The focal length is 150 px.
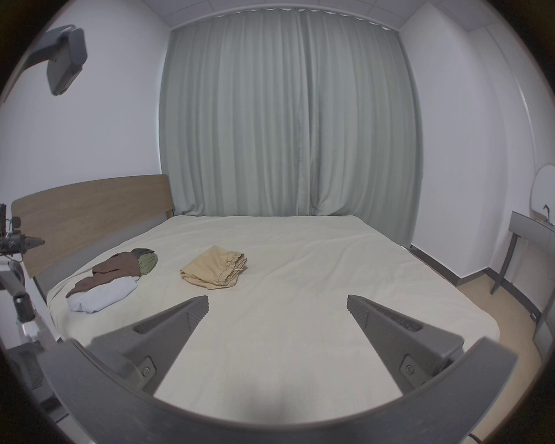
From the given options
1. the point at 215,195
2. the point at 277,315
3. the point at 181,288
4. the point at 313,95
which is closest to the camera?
the point at 277,315

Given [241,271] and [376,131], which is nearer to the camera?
[241,271]

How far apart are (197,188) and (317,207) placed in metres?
1.255

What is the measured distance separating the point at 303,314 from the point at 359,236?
0.754 meters

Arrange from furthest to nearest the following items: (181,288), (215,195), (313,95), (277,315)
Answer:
1. (215,195)
2. (313,95)
3. (181,288)
4. (277,315)

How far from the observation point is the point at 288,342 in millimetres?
313

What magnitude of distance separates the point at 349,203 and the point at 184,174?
1716 millimetres

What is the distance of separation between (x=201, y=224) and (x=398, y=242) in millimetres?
2098

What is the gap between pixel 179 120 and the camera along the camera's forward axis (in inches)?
46.77

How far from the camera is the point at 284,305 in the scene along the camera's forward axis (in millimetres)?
430

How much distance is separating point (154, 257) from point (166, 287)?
0.268m

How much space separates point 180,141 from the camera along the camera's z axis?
1.261 metres

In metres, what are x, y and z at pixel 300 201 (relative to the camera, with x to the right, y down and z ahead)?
(0.228, -0.206, 1.431)

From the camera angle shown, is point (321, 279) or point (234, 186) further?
point (234, 186)

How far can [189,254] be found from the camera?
73.2cm

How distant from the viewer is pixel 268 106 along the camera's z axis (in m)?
1.167

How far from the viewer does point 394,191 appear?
1.283 m

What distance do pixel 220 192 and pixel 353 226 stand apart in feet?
4.173

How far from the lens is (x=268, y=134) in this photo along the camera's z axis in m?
1.260

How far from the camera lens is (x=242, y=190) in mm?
1441

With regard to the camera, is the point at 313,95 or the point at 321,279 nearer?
the point at 321,279

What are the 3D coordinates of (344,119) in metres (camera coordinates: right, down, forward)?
(0.632, -0.955, 1.149)

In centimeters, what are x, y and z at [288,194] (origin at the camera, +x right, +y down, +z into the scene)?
(11.6, -27.8, 145.8)
